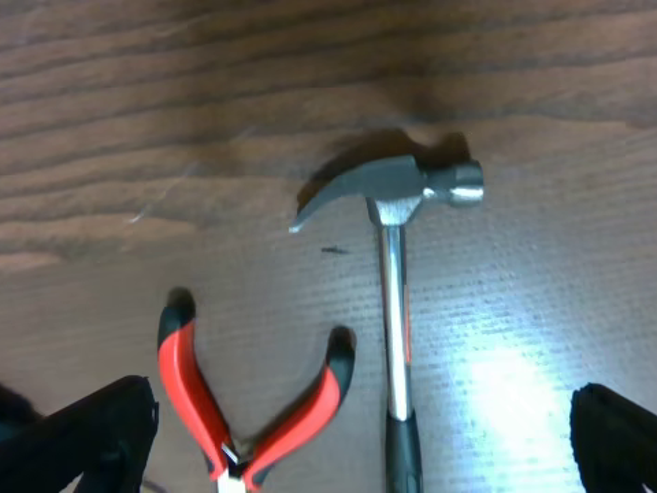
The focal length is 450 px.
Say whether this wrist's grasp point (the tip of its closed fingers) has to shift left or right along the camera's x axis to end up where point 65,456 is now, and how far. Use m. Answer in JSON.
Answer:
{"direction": "left", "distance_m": 0.048}

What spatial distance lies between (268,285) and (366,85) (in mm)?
84

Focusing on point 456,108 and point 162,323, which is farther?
point 162,323

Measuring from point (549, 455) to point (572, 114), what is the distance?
142 mm

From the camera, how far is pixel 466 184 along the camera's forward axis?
14.3 centimetres

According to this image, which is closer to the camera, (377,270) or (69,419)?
(69,419)

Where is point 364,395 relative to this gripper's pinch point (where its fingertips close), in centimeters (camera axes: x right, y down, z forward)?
(0.9, 2.9, 9.3)

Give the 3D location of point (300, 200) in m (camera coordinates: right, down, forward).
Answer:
(-0.010, -0.017, 0.167)

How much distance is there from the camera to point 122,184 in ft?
0.574

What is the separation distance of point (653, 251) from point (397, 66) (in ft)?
0.378

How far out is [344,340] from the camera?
181 millimetres

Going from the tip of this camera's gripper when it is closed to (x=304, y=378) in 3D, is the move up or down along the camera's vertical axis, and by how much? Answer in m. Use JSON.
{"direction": "down", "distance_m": 0.022}

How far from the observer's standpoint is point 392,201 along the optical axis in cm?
14.9

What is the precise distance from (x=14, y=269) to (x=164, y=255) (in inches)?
2.58

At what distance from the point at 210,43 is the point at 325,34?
1.57 inches

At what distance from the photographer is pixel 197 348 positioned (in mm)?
192

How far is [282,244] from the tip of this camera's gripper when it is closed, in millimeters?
89

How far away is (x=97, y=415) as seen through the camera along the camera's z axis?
7.9cm

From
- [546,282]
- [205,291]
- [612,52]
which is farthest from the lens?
[205,291]

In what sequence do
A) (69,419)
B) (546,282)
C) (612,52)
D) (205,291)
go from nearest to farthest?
1. (69,419)
2. (612,52)
3. (546,282)
4. (205,291)

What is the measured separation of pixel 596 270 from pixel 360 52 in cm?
11.7

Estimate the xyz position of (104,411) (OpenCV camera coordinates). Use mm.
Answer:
(-39, 29, 81)

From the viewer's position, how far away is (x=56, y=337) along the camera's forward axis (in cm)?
20.0

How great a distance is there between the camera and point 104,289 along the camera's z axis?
0.190 meters

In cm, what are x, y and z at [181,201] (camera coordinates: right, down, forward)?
(-5.5, -1.7, 17.4)

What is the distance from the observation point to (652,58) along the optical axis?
5.37 inches

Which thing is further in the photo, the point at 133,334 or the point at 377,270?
the point at 133,334
